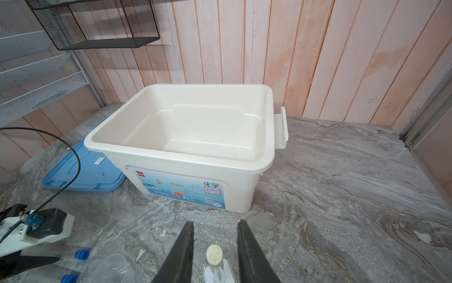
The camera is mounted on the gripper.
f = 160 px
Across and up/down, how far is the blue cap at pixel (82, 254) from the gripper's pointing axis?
To center the blue cap at pixel (82, 254) on the tool axis, the gripper moves 24.6 cm left and 22.7 cm down.
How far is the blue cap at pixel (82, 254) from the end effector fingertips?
My estimate: 35.4 cm.
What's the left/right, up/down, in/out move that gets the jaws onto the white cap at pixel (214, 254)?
0.1 cm right, 6.0 cm down and 2.0 cm forward, gripper frame.
